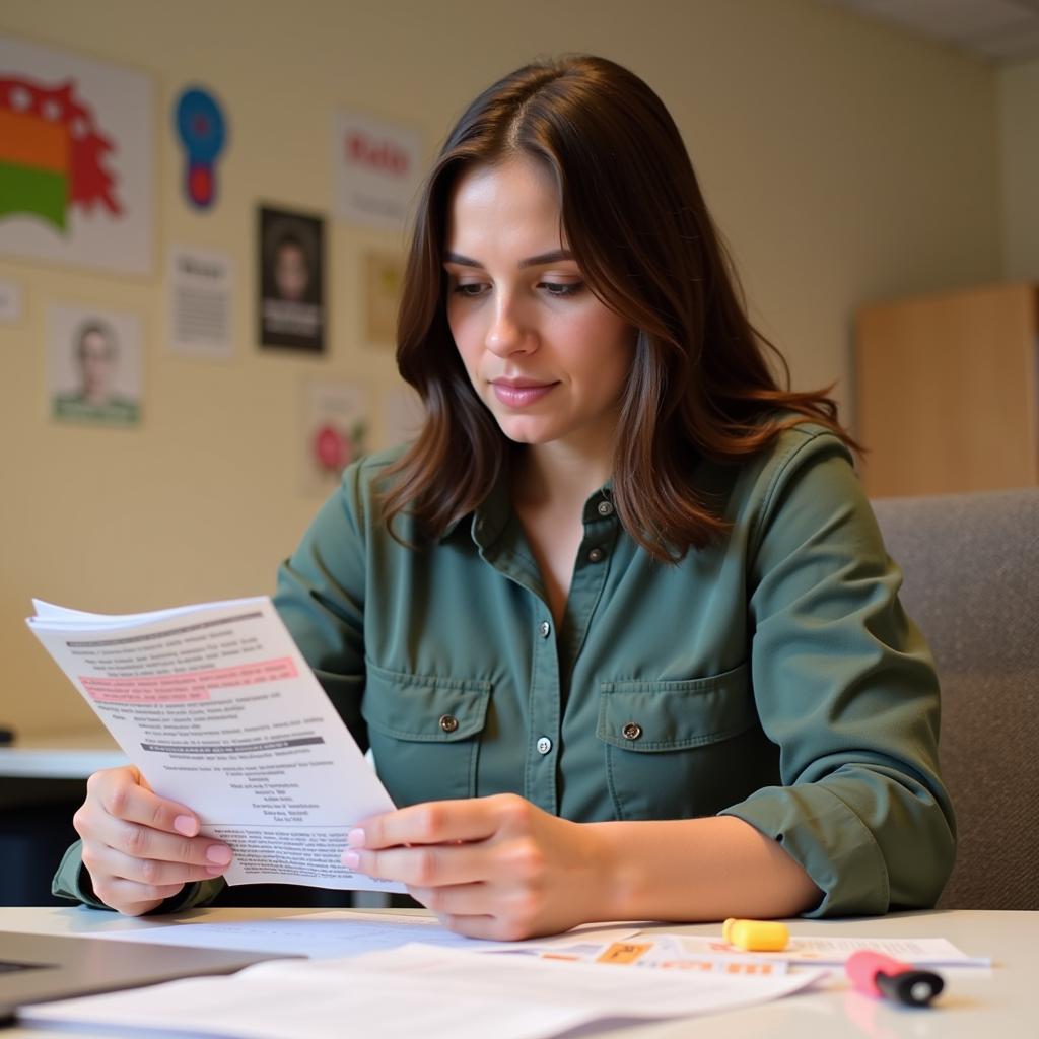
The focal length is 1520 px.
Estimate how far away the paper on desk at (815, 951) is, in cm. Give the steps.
Edge pixels: (682, 946), (964, 951)
True size parallel to the image plane ≈ 16.5 cm
Size in the image = √((964 - 682)² + (951 - 946)²) = 282 px
Depth = focal length · true size / size in the image = 1520 · 16.5 / 282 = 88.9 cm
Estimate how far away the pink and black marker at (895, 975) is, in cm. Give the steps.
Edge pixels: (845, 964), (940, 996)
True size parallel to the image plane ≈ 5.0 cm
Size in the image = √((940 - 845)² + (996 - 964)²) = 100 px
Depth = focal length · true size / size in the image = 1520 · 5.0 / 100 = 76.0 cm
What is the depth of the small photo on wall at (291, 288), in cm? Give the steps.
Edge pixels: (291, 208), (291, 351)
True size parallel to the image plane ≈ 31.2 cm
Size in the image = 351 - 208 = 143 px
Depth = focal length · true size / size in the image = 1520 · 31.2 / 143 = 331.6 cm
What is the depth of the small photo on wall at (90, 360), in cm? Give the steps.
Edge pixels: (93, 311), (93, 425)
True size parallel to the image plane ≈ 22.1 cm
Size in the image = 425 - 311 = 114 px
Depth = focal length · true size / size in the image = 1520 · 22.1 / 114 = 294.7 cm
